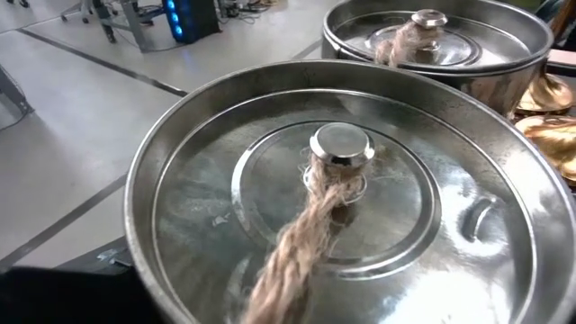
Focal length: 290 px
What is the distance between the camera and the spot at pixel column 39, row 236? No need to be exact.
134 cm.
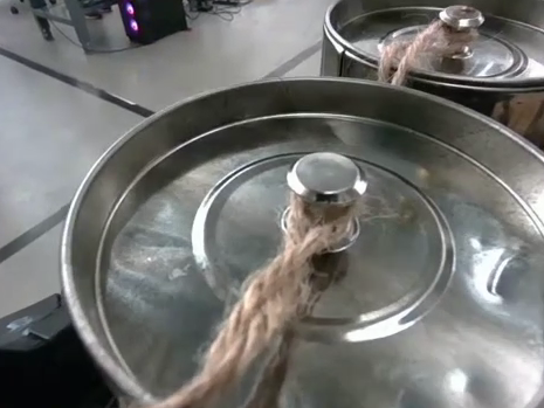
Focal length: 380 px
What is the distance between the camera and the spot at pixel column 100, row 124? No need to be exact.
211 cm.
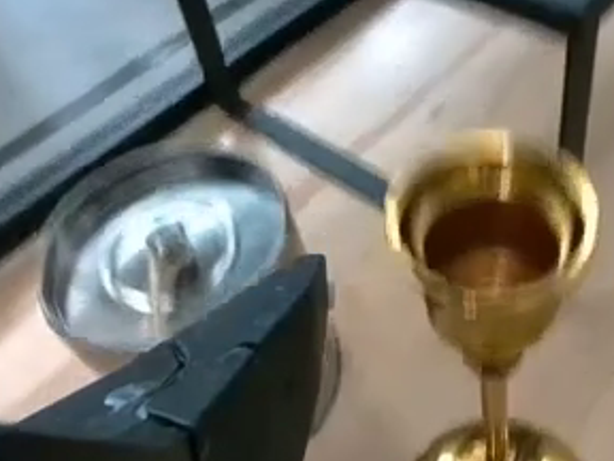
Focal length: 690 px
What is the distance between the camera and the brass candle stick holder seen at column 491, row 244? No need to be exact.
10 cm.
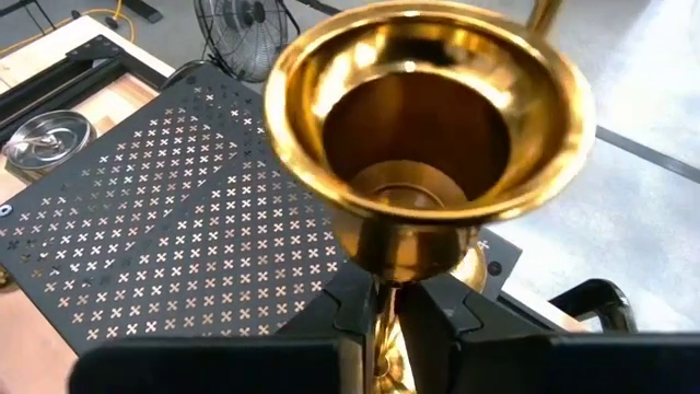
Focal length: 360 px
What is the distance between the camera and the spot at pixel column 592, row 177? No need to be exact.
143 cm.
